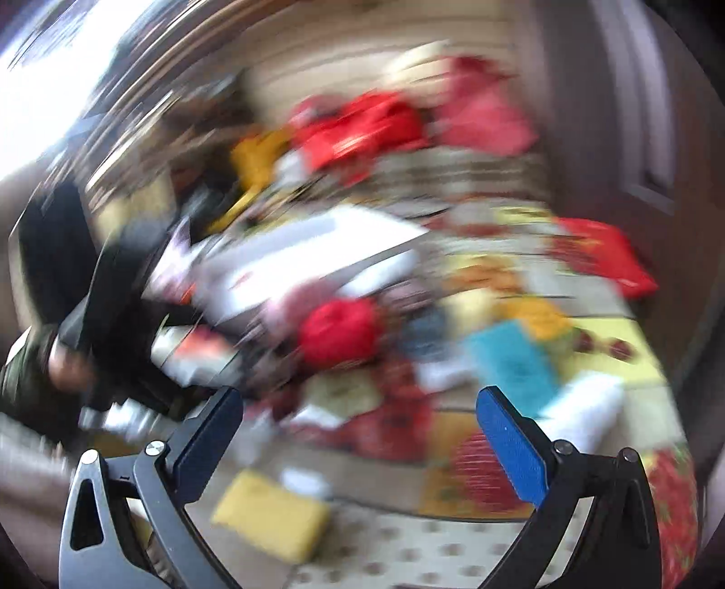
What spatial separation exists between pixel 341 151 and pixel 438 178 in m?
0.284

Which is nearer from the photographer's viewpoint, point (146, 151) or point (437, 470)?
point (437, 470)

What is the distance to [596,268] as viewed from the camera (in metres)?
0.277

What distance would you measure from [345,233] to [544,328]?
0.378 m

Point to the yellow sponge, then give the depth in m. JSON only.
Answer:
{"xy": [272, 514], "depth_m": 0.135}

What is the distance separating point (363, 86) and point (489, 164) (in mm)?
621

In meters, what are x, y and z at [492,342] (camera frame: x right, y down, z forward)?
(0.091, 0.025, 0.174)

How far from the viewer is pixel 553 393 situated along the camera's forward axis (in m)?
0.141

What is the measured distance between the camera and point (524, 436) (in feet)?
0.221

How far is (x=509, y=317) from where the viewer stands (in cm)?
21.1

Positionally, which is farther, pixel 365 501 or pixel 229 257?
pixel 229 257

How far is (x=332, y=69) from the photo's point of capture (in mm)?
802

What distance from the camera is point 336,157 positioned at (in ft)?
2.356

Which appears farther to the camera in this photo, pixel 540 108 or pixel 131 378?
pixel 540 108

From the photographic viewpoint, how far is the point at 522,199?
59.2 cm

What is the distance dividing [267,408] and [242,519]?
0.100 meters

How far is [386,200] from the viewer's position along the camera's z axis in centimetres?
68.2

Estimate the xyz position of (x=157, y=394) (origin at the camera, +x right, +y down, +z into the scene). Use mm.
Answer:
(-126, 55, 133)
